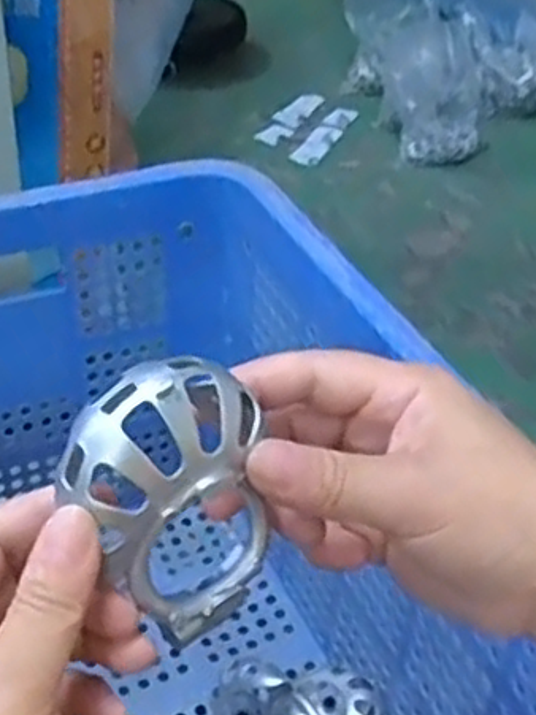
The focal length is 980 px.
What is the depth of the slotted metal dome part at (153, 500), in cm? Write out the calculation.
Edge pixels: (177, 358), (177, 649)
Actual size: about 8.9 cm
Size in the image = 649 - 358 = 291 px
Depth = focal length * actual size / size in the image = 980 * 8.9 / 291 = 30.0 cm
